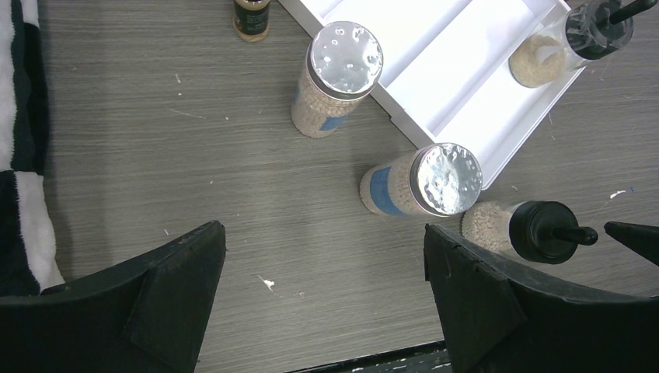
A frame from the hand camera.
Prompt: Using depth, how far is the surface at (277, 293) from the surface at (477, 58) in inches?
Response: About 15.2 in, straight-line.

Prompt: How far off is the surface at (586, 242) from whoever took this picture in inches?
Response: 11.2 in from the camera.

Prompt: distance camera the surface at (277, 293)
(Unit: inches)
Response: Maybe 14.6 in.

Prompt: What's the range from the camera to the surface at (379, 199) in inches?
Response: That's 13.2 in.

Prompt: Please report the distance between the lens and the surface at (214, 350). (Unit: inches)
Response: 14.0 in, roughly.

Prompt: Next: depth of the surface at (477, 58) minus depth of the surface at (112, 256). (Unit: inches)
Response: About 3.9 in further away.

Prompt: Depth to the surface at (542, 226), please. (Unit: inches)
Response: Roughly 12.5 in.

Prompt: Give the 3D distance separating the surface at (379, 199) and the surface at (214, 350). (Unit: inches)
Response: 9.3 in or so.

